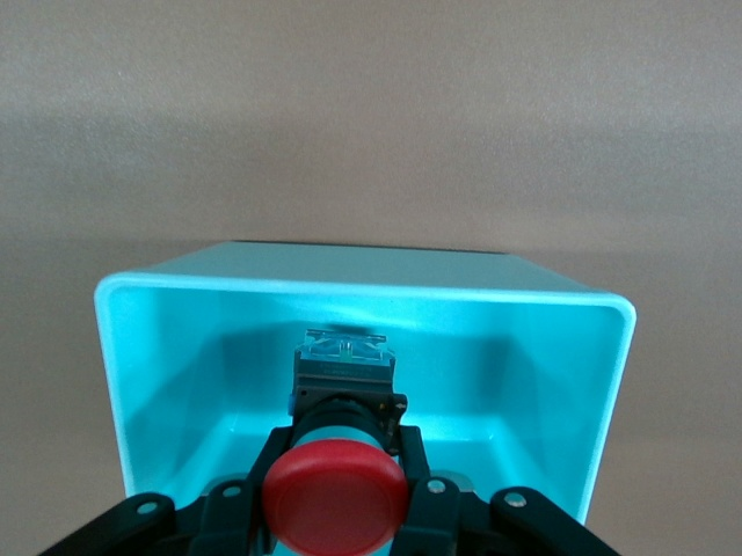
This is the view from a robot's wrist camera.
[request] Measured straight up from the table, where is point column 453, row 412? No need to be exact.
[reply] Approx. 0 mm.
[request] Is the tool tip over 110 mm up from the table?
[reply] No.
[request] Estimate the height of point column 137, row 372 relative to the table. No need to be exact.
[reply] Approx. 62 mm.
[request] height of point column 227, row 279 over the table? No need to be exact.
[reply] Approx. 70 mm.
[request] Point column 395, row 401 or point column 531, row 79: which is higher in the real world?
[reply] Point column 395, row 401.
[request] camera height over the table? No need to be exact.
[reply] Approx. 180 mm.
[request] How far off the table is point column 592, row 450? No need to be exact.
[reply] Approx. 70 mm.
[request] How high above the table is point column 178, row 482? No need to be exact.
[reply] Approx. 47 mm.
